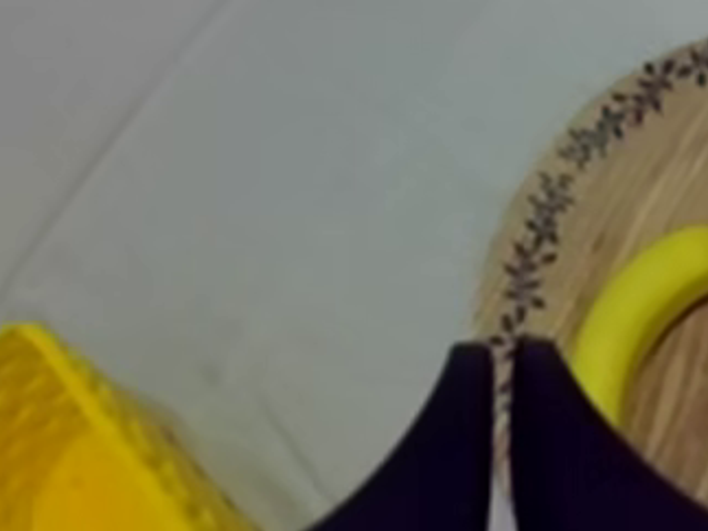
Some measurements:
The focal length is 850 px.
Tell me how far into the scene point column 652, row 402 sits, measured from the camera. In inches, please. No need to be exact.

15 inches

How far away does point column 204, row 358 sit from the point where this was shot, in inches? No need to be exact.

20 inches

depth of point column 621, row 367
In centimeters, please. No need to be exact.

36 centimeters

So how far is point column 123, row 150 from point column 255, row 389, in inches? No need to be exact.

9 inches

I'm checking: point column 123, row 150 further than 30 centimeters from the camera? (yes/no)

Yes

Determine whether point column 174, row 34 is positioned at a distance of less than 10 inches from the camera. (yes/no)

No

